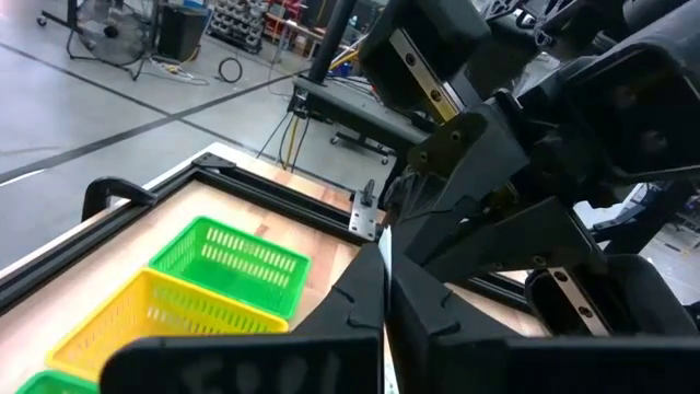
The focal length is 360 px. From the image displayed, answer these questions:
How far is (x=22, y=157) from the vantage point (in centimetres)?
177.4

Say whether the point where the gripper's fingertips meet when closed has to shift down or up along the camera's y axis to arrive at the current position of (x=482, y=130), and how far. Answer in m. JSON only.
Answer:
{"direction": "up", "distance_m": 0.045}

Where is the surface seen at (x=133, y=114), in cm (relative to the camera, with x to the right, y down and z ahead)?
(-164.3, -64.3, 263.2)

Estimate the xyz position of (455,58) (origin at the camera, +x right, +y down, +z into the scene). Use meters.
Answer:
(0.044, -0.062, 0.153)

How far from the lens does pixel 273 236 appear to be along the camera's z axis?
0.56 m

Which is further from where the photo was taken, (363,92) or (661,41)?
(363,92)

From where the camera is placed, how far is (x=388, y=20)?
0.511 feet

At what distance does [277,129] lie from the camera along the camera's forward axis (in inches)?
136.11

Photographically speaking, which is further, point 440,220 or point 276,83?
point 276,83

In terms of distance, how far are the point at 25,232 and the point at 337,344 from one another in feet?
6.18

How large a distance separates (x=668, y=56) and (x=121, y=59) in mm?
3999

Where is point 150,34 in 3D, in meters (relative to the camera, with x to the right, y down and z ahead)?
(-1.919, -1.568, 3.318)

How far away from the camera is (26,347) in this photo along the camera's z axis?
0.29 m

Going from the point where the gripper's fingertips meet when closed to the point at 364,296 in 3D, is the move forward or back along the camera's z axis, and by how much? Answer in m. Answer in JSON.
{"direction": "back", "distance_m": 0.037}

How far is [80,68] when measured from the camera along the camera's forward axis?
2.91 metres

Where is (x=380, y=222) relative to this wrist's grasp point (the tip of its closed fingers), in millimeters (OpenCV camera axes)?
(42, 25, 583)

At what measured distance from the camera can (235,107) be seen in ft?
11.71

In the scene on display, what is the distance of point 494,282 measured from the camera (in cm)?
67.2

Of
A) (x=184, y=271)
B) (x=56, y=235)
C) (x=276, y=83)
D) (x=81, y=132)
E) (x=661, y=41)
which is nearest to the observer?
(x=661, y=41)

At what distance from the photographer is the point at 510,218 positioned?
138mm

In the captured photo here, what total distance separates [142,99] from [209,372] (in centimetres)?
344.6

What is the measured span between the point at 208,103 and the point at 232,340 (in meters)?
3.73

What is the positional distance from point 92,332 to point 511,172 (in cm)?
32.3

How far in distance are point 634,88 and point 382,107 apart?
3.223 ft

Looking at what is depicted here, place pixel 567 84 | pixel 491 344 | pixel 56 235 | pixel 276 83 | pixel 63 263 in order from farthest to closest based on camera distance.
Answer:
pixel 276 83
pixel 56 235
pixel 63 263
pixel 567 84
pixel 491 344

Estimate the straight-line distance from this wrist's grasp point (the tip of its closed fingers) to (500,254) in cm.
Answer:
5.5

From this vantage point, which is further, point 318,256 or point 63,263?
point 318,256
